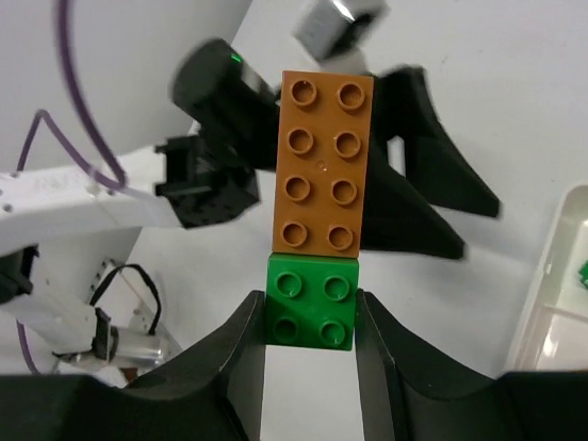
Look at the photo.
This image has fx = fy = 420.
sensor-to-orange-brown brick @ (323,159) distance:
14.3 cm
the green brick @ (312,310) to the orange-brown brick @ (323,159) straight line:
5.1 cm
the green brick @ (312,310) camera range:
14.1 cm
